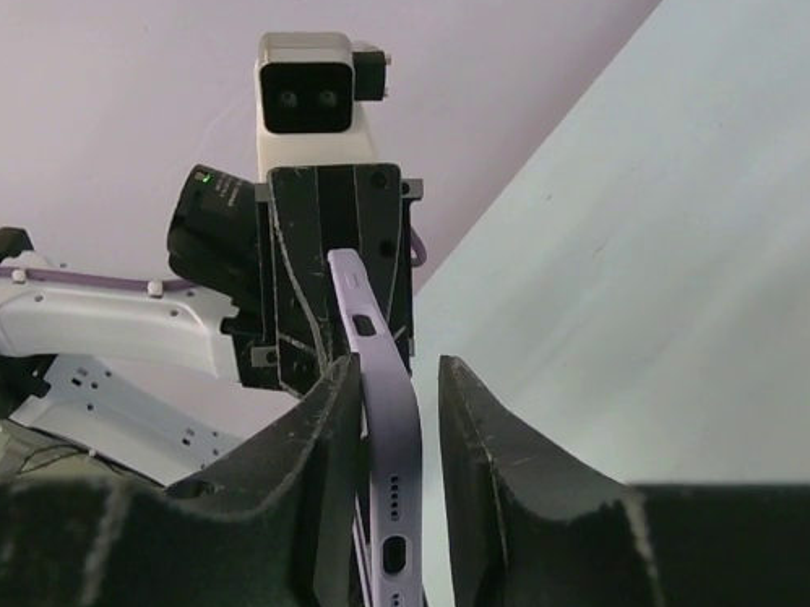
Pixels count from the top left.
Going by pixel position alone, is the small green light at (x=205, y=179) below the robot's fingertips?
no

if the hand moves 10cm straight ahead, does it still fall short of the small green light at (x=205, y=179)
yes

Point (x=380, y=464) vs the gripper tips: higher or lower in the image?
lower

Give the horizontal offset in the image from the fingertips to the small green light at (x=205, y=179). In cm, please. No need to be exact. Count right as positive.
-12

